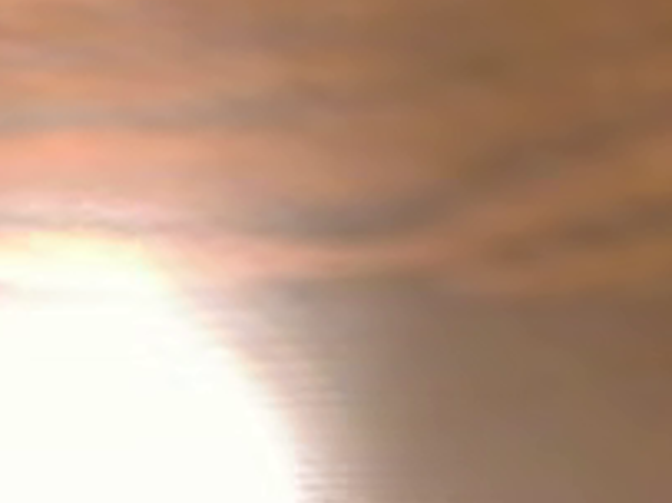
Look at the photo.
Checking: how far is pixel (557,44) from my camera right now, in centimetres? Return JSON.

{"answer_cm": 26.9}

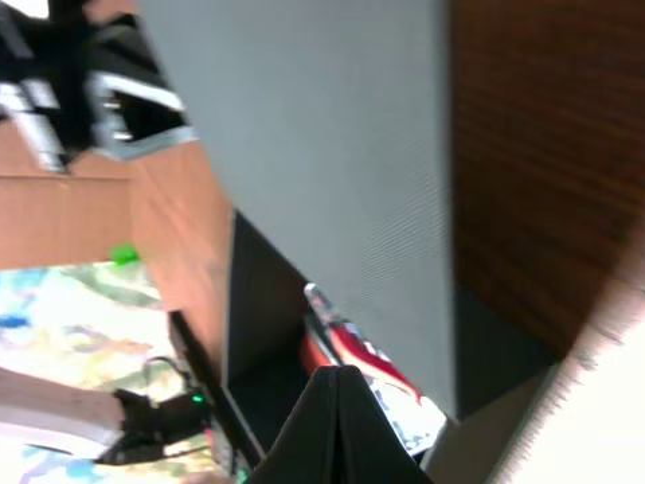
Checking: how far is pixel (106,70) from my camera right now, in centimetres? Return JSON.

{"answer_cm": 24.5}

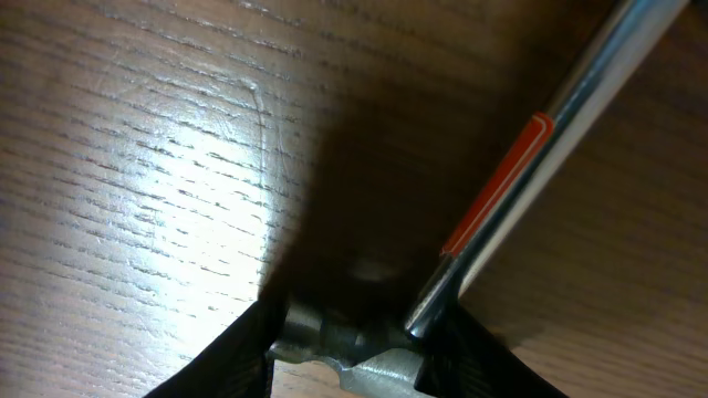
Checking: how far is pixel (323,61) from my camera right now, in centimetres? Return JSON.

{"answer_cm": 7.2}

